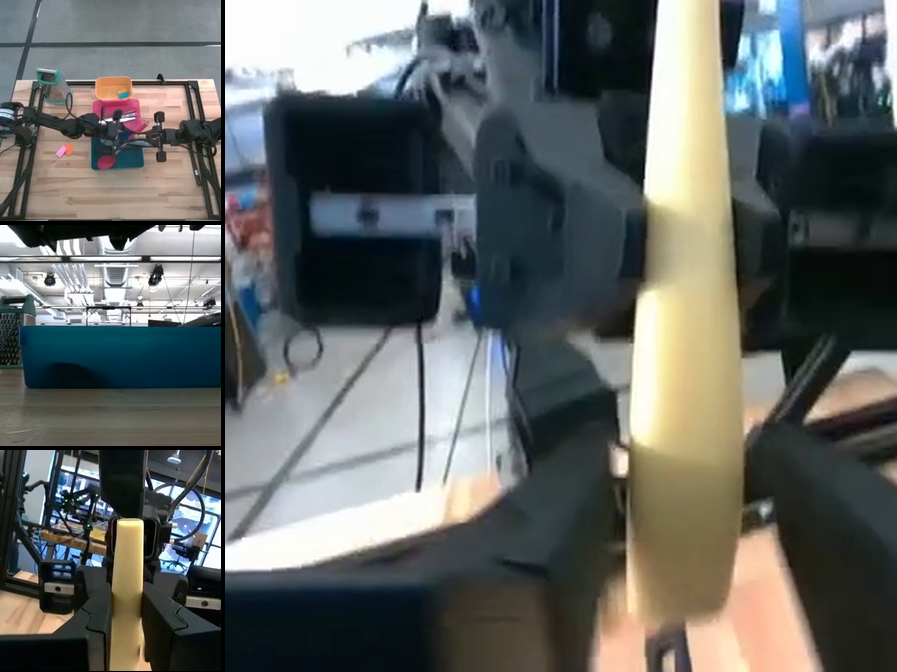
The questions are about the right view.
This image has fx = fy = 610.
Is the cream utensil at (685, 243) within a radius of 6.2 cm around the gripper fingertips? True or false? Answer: true
